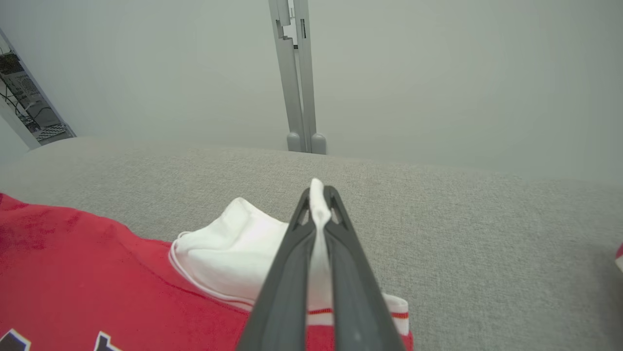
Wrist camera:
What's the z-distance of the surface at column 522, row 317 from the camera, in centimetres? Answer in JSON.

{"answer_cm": 15.9}

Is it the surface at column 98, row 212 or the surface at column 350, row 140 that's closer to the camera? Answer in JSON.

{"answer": "surface at column 98, row 212"}

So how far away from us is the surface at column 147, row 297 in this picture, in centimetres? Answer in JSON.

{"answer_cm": 18.6}

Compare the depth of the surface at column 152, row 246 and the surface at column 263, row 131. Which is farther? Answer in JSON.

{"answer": "surface at column 263, row 131"}

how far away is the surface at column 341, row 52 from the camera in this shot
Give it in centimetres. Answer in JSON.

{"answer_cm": 50.9}

